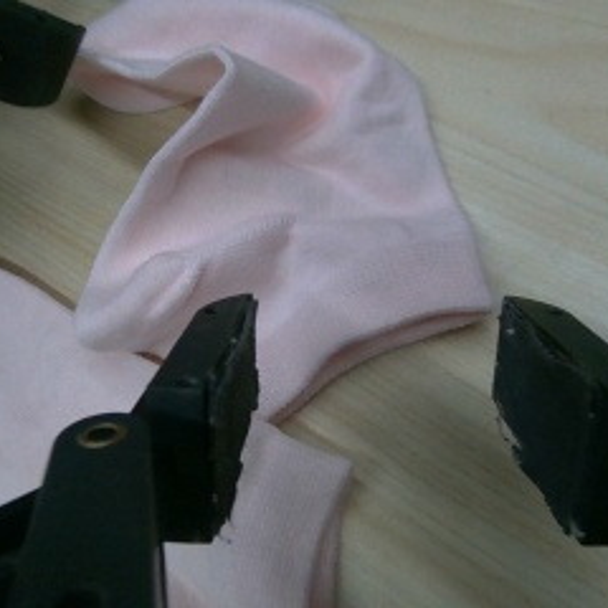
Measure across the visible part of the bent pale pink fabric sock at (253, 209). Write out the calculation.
Real size: about 8.6 cm
Opposite edges: (121, 211), (456, 207)
Size in pixels = sqrt((456 - 121)^2 + (211 - 207)^2) = 335 px
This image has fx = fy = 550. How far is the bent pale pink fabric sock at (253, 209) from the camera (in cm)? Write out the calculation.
Depth = focal length * real size / size in pixels = 550 * 8.6 / 335 = 14.1 cm
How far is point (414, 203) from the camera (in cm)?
14.3
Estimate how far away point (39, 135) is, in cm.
17.7
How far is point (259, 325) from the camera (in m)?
0.128
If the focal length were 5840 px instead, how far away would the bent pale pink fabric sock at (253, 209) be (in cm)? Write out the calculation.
Depth = focal length * real size / size in pixels = 5840 * 8.6 / 335 = 149.9 cm
